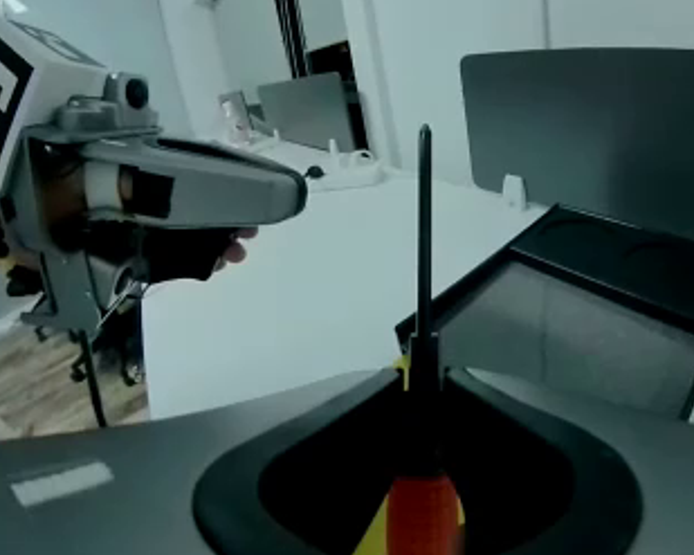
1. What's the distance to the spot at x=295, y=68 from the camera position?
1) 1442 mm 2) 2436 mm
1
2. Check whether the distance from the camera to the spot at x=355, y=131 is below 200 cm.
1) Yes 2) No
1
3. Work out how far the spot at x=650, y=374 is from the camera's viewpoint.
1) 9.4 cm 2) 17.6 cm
2
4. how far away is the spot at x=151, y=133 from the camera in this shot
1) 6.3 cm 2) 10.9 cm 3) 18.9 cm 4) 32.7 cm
3
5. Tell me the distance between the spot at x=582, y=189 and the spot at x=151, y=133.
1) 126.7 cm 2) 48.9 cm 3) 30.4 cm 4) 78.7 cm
2
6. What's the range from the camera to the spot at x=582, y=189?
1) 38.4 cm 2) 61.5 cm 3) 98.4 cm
1
